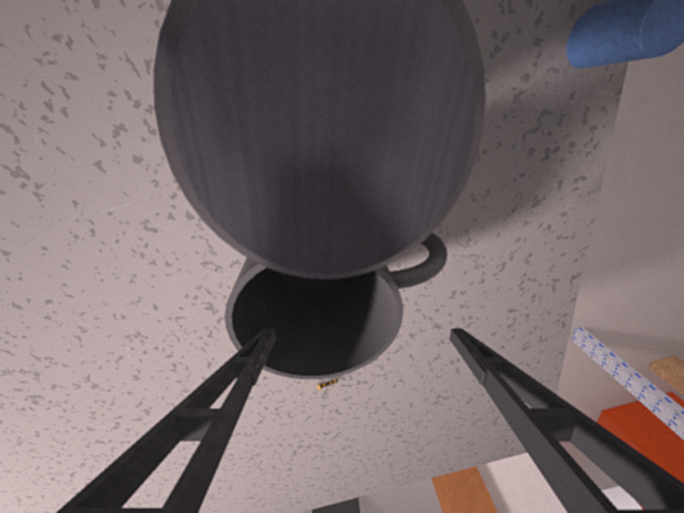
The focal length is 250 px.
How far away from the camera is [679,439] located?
1.641 m

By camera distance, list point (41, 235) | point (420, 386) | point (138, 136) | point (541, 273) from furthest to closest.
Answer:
point (420, 386) → point (541, 273) → point (41, 235) → point (138, 136)

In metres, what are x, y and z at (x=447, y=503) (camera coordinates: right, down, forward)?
(0.592, 1.391, 1.417)

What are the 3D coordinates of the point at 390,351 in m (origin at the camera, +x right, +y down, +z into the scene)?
(0.052, 0.101, 0.269)

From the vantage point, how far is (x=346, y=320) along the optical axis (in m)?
0.175

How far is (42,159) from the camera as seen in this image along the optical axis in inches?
5.90

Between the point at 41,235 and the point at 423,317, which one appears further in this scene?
the point at 423,317

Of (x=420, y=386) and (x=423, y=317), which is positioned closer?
(x=423, y=317)

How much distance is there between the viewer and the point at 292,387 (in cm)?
28.3

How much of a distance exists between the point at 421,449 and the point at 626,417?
2527 mm

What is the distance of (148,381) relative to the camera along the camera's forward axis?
0.834ft

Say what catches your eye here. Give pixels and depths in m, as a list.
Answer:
- mug (324, 314): 0.186 m
- cylinder (625, 32): 0.120 m
- bolt (326, 384): 0.280 m
- can (320, 124): 0.037 m

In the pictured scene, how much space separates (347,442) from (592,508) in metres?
0.368

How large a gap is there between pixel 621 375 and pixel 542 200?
1.604 metres

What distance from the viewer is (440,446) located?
39.6 centimetres

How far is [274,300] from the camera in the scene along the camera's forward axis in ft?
0.583

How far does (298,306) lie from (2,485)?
1.634 ft

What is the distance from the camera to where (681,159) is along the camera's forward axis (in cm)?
92.6
